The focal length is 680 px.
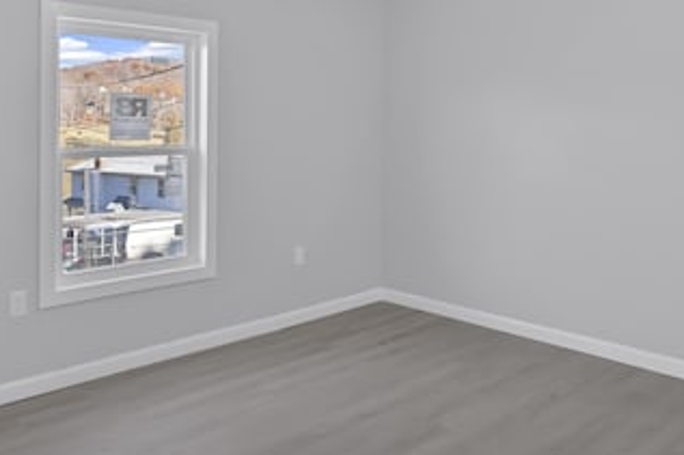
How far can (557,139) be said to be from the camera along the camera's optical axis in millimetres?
4101

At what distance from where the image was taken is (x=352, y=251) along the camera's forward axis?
16.8 feet

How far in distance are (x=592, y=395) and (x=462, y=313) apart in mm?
1371

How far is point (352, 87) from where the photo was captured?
493 centimetres

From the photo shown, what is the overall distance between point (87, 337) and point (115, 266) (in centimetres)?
42

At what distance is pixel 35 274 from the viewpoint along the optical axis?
3540 millimetres

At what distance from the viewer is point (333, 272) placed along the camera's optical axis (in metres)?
4.99

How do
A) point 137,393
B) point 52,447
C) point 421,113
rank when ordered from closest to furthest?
point 52,447 < point 137,393 < point 421,113

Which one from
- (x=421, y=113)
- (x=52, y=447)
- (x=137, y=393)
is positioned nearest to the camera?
(x=52, y=447)

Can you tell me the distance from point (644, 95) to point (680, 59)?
0.27 meters

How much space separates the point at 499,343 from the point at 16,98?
307 centimetres

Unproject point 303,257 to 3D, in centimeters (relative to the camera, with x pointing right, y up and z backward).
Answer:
(-26, -19, -478)

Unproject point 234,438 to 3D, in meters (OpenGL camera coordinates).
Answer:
(-0.46, -0.90, -3.10)

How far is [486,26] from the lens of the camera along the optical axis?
4.41 m

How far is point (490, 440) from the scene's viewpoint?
3.05 metres

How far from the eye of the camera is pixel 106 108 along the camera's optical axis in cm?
383

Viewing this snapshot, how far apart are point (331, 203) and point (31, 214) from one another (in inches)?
81.3

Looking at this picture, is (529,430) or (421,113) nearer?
(529,430)

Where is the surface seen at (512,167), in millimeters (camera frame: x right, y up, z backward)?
(1110, 402, -4368)

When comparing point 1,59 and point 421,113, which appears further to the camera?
point 421,113

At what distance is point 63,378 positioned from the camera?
3681 millimetres

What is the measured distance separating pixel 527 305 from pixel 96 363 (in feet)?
8.48
